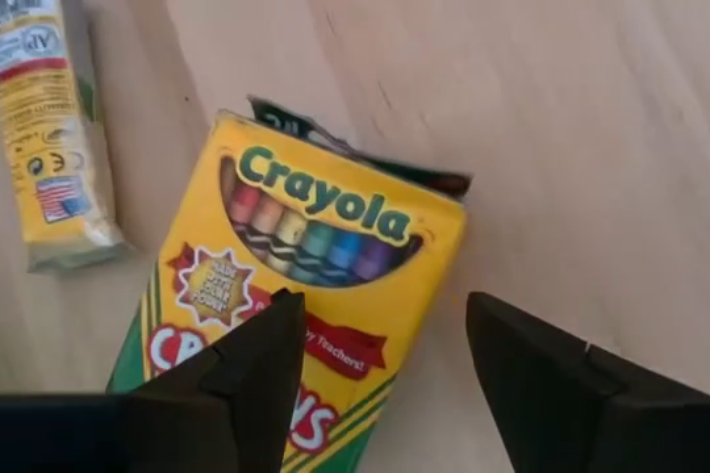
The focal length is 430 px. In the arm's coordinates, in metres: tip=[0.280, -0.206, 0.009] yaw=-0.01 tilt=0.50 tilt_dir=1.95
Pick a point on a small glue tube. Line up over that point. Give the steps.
Small glue tube: at (46, 125)
Going straight down, the gripper lands at: (390, 314)
Gap right in the picture ≈ -0.106 m
Gap up in the picture ≈ 0.057 m
Picture right, in the arm's axes = (cos(yaw), sin(yaw)) = (cos(-0.01), sin(-0.01)) = (1.000, -0.010)
Picture up, in the arm's axes = (-sin(yaw), cos(yaw)) = (0.010, 1.000)
Move = gap right × picture right + gap up × picture up = -0.106 × (1.000, -0.010) + 0.057 × (0.010, 1.000) = (-0.105, 0.058) m
Goal = tip + move = (0.280, -0.206) + (-0.105, 0.058) = (0.175, -0.148) m
Distance to move = √((-0.105)² + 0.058²) = 0.120 m
Lined up to begin with (within 0.02 m)? 0.120 ≥ 0.02, so no
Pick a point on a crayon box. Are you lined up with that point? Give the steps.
Crayon box: at (301, 281)
Going straight down, the gripper lands at: (390, 314)
Gap right in the picture ≈ -0.020 m
Gap up in the picture ≈ 0.008 m
Picture right, in the arm's axes = (cos(yaw), sin(yaw)) = (cos(-0.01), sin(-0.01)) = (1.000, -0.010)
Picture up, in the arm's axes = (-sin(yaw), cos(yaw)) = (0.010, 1.000)
Move = gap right × picture right + gap up × picture up = -0.020 × (1.000, -0.010) + 0.008 × (0.010, 1.000) = (-0.020, 0.008) m
Goal = tip + move = (0.280, -0.206) + (-0.020, 0.008) = (0.260, -0.198) m
Distance to move = √((-0.020)² + 0.008²) = 0.022 m
Lined up (within 0.02 m)? 0.022 ≥ 0.02, so no
